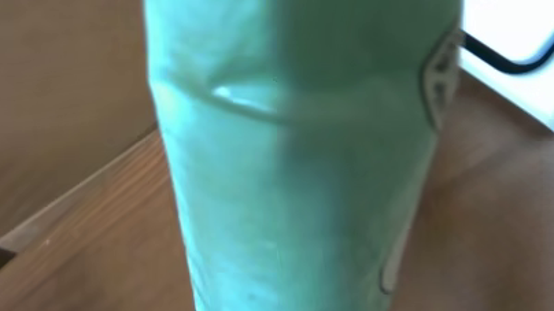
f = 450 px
**Question:** How far back from the lens is the point at (154, 274) (m)?
**Answer:** 0.412 metres

**Question:** Tell me the distance from the camera to the point at (47, 240). Answer in m.
**Answer:** 0.506 metres

**Question:** What depth would a depth sensor at the camera report for the point at (111, 8) (m)?
**Answer:** 0.271 metres

**Question:** Which is nearer to the camera, would you say: the point at (104, 56) or the point at (34, 200)?
**Answer:** the point at (104, 56)

**Question:** So how far away from us is the point at (473, 234) in this picture (m)?
**Answer:** 0.268 metres

**Question:** What's the range from the camera to the point at (461, 215) (m)?
**Answer:** 0.271 metres

